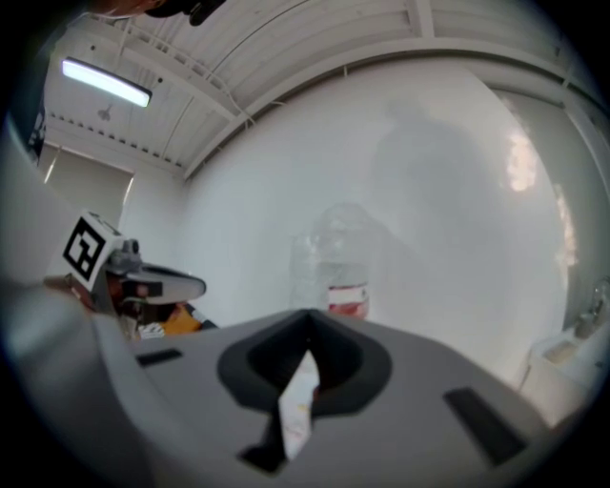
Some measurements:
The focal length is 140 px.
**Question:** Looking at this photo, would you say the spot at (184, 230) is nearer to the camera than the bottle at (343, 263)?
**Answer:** No

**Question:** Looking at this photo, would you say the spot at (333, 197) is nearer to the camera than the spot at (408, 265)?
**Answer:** No

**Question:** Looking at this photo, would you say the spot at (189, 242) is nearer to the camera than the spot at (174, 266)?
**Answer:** Yes

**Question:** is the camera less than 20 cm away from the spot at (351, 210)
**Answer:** No

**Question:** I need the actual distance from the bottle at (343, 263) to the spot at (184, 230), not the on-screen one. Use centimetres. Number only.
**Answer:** 272.2

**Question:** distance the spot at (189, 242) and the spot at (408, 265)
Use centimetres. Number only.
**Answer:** 241.4

